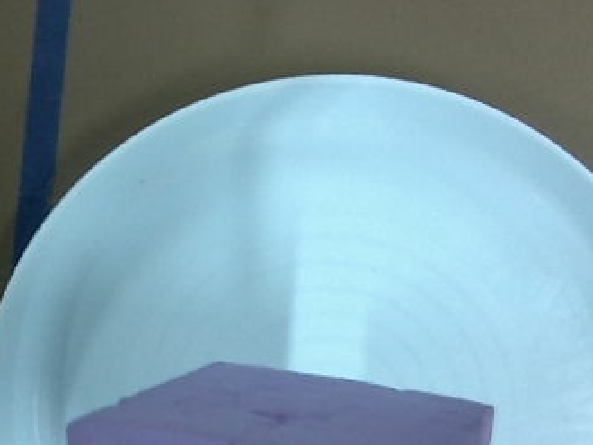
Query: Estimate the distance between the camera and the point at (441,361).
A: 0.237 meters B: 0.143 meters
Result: A
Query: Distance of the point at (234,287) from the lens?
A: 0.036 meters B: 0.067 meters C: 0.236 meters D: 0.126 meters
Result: C
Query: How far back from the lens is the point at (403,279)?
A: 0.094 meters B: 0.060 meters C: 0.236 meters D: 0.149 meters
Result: C
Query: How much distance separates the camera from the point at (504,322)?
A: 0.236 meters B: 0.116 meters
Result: A
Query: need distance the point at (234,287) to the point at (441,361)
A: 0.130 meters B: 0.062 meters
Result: B
